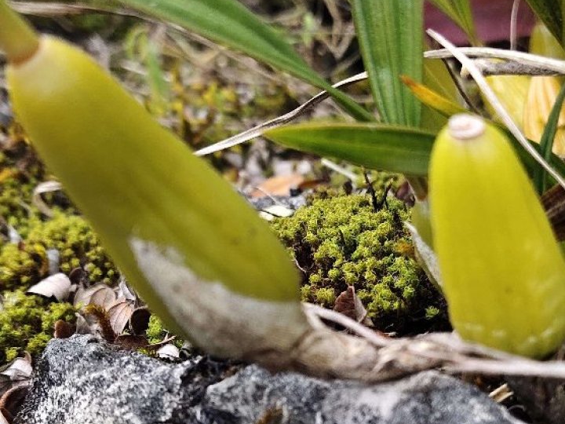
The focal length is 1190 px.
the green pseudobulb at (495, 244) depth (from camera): 19.2 centimetres.
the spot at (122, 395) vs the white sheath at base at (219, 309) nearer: The white sheath at base at (219, 309).
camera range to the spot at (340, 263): 28.2 centimetres.
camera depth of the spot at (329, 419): 21.4 centimetres.
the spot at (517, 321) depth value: 19.9 centimetres.
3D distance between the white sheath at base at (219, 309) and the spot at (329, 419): 3.1 centimetres.
